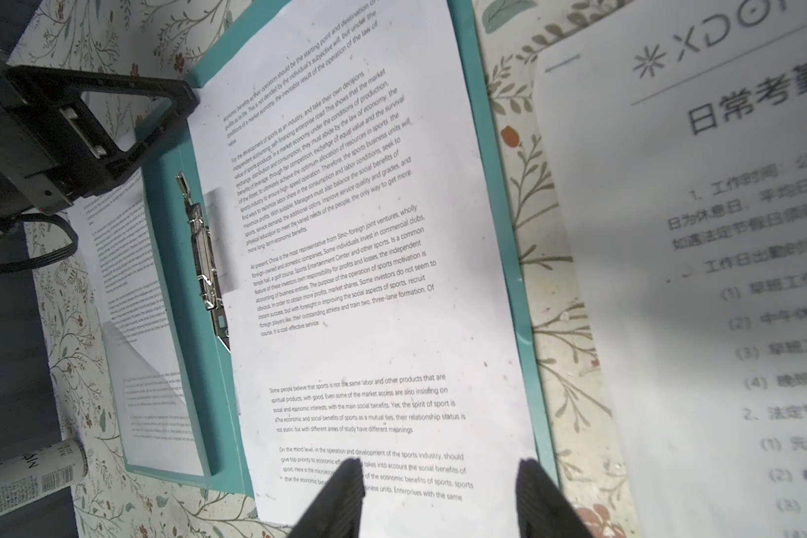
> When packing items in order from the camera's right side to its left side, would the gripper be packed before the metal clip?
yes
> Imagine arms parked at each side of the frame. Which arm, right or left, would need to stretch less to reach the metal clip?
left
